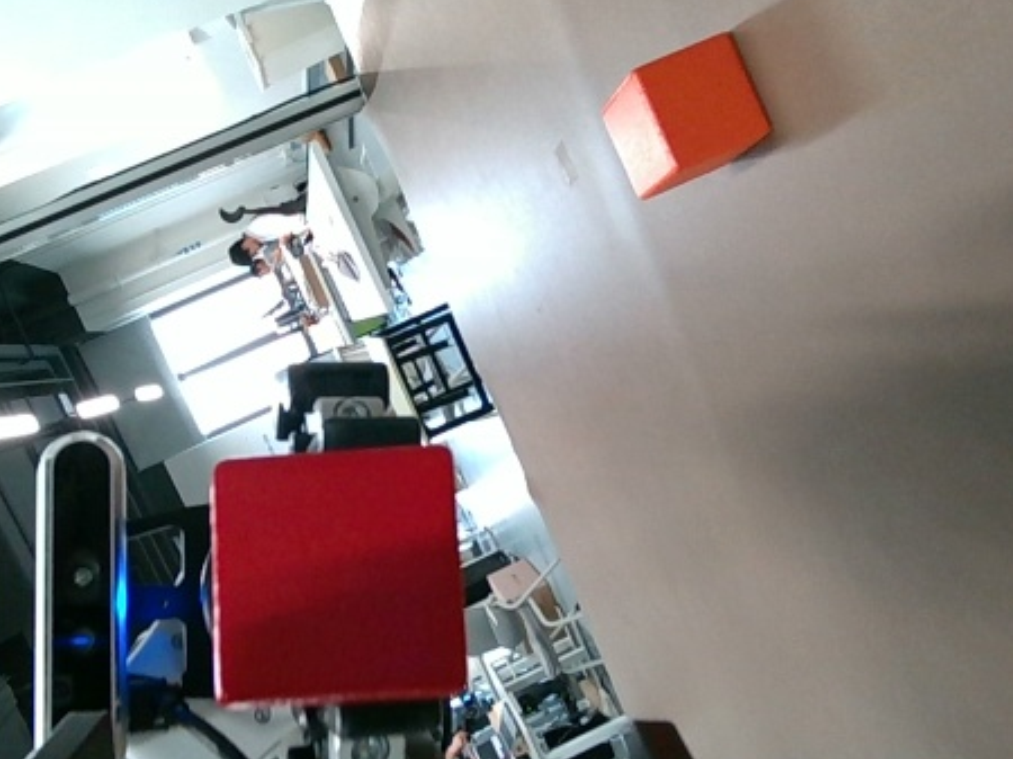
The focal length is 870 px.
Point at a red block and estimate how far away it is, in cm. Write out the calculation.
Pixel: (685, 113)
Edges: (616, 144), (753, 86)
Span in the image = sqrt((753 - 616)**2 + (144 - 86)**2) = 149 px
Actual span ~ 6.4 cm
Depth = focal length * actual span / span in the image = 870 * 6.4 / 149 = 37.4 cm
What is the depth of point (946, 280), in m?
0.319
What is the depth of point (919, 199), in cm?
31.5
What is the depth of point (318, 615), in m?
0.236
